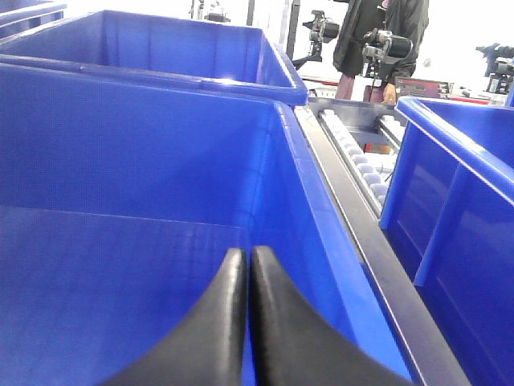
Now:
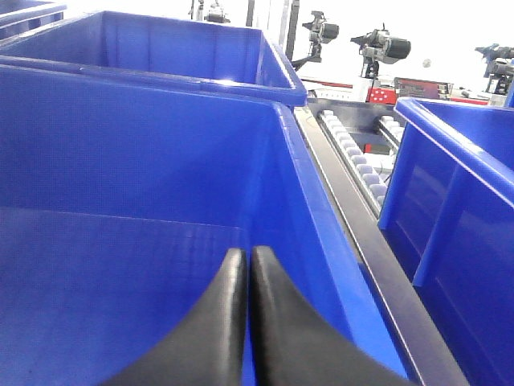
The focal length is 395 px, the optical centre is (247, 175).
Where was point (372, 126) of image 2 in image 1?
[373, 125]
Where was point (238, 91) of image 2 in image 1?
[239, 90]
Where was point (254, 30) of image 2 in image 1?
[254, 30]
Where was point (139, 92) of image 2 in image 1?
[139, 91]
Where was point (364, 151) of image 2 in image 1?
[364, 150]
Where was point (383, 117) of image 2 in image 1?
[384, 117]
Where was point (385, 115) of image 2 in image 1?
[386, 114]
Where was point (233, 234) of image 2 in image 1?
[233, 233]
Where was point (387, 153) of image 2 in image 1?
[388, 152]
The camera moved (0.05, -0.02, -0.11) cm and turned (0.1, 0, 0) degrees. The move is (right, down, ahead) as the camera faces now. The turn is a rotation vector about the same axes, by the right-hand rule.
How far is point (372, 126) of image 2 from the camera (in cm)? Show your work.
Match in image 1: (373, 125)
Lens distortion: small
With the camera's turn undone = (373, 125) rotated by (-0.1, 0, 0) degrees = (373, 126)
Disparity in x = 373 - 372 = 1 px, too small to triangulate
Depth by eye ≈ 101.4 cm
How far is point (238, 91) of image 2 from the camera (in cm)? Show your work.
Match in image 1: (239, 90)
Lens distortion: small
With the camera's turn undone = (239, 90) rotated by (-0.1, 0, 0) degrees = (239, 91)
Disparity in x = 239 - 238 = 1 px, too small to triangulate
Depth by eye ≈ 41.8 cm
